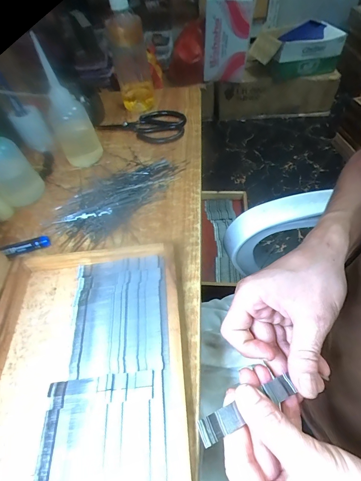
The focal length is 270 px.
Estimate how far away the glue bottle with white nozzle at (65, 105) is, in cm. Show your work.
Edge pixels: (29, 32), (92, 165)
True size ≈ 22.8 cm
Size in the image = √((92 - 29)² + (165 - 32)²) = 147 px
Depth = focal length · true size / size in the image = 270 · 22.8 / 147 = 41.9 cm
